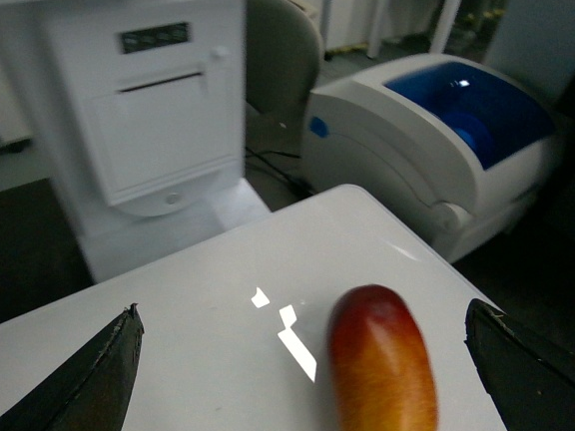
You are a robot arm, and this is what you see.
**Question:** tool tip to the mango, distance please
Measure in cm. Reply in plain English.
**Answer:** The mango is located 14.7 cm from the end effector's fingertips.

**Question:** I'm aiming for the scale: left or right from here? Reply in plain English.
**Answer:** Relative to my fingers, the scale is on my left.

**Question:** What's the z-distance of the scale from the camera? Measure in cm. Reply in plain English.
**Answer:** The distance between the lens and the scale is 30.6 cm.

